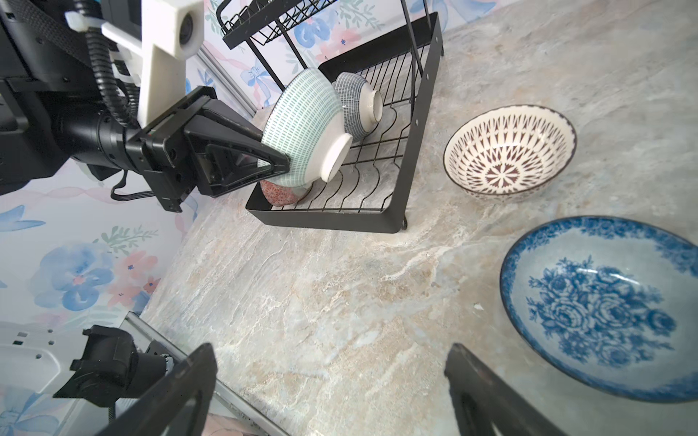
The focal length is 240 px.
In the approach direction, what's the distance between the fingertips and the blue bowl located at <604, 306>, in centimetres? 9.0
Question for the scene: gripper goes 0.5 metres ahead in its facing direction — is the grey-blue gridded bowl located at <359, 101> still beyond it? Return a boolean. false
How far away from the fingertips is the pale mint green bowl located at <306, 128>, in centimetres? 17.1
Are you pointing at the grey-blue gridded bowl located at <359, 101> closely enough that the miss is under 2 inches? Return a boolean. false
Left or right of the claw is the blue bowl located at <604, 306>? right
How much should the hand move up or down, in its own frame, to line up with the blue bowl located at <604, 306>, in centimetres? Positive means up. -6.4
